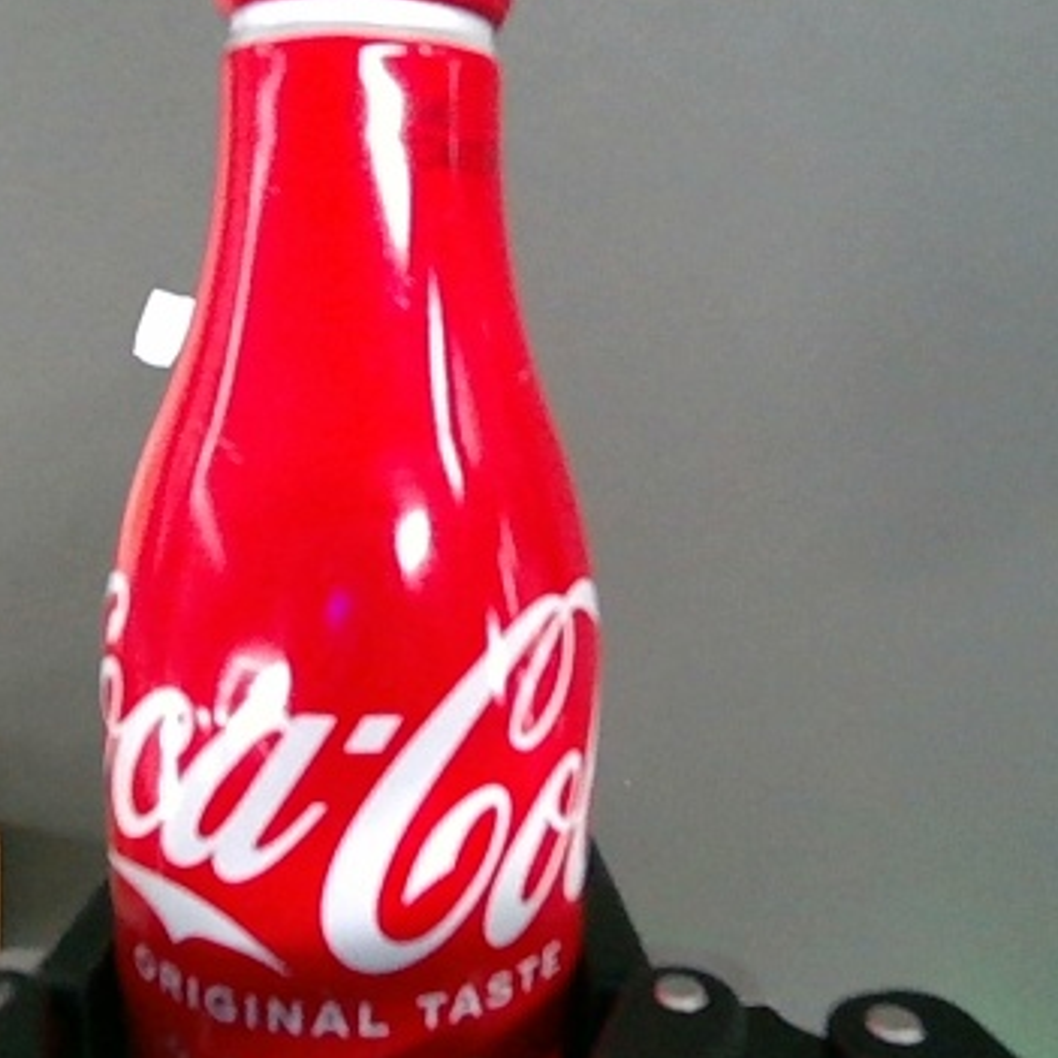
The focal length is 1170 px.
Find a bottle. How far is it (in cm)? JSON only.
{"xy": [351, 667], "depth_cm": 9.0}
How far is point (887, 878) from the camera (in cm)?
57.9
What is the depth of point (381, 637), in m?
0.091
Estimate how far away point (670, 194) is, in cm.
46.7
